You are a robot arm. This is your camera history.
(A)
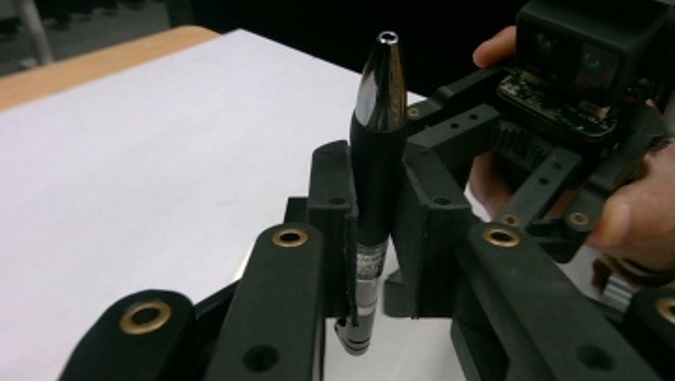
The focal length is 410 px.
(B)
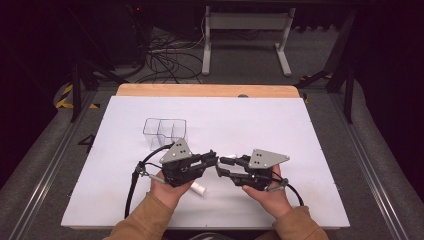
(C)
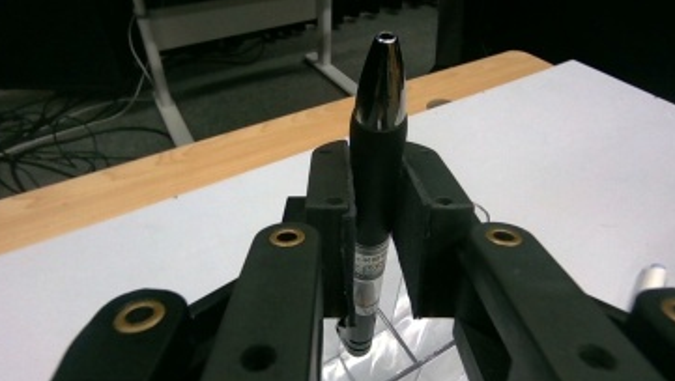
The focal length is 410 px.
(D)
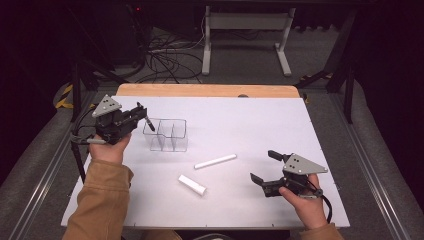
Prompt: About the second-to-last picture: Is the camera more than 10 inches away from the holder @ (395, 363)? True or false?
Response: false

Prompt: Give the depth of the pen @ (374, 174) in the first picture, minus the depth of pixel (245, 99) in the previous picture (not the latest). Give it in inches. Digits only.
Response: -66.5

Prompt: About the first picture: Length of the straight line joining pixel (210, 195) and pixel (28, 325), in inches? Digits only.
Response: 5.4

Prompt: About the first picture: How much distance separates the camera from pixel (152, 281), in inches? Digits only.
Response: 10.0

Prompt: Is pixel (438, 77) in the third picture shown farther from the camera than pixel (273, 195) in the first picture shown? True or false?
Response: true

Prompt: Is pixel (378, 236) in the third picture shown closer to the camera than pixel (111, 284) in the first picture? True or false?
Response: true

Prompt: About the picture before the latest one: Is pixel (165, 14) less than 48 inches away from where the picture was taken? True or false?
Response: false

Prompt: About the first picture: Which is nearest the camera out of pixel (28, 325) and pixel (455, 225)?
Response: pixel (455, 225)

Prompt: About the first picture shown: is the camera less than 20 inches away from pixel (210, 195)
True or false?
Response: true

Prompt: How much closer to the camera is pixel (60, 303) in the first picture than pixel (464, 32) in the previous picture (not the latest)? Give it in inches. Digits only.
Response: 48.5

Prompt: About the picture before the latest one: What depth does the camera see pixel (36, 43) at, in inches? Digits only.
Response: 57.9

